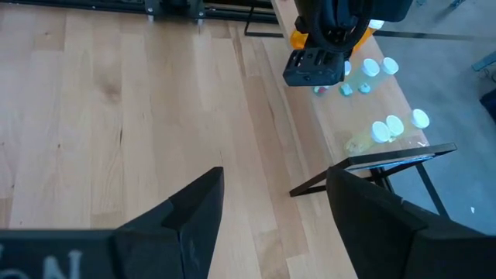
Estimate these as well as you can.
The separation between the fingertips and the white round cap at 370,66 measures 0.32 m.
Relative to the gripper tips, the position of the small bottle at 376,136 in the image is higher.
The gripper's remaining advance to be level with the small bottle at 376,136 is 0.19 m.
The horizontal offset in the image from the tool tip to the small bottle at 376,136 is 0.15 m to the right.
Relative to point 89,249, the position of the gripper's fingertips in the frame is higher.
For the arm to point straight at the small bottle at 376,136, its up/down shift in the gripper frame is 0.05 m down.
